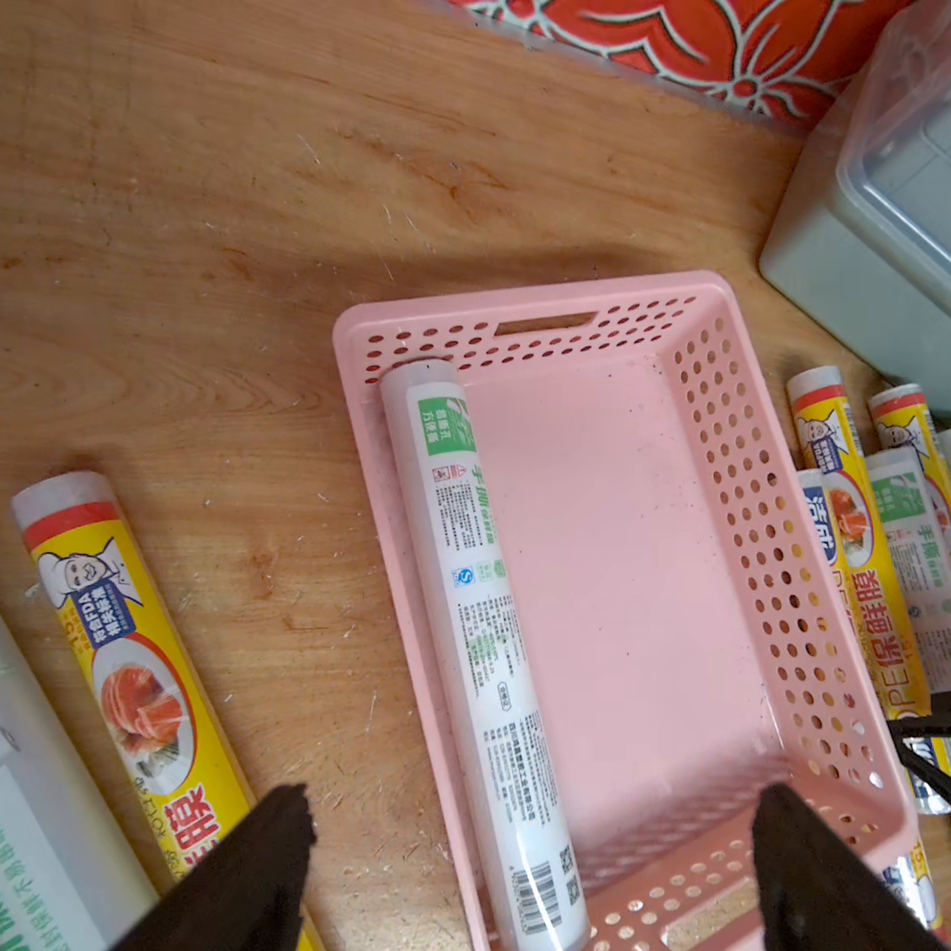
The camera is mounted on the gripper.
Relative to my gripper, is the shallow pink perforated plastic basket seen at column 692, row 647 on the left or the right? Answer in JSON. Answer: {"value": "right"}
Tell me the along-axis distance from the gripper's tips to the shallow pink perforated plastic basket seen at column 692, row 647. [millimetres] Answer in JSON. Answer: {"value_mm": 241}
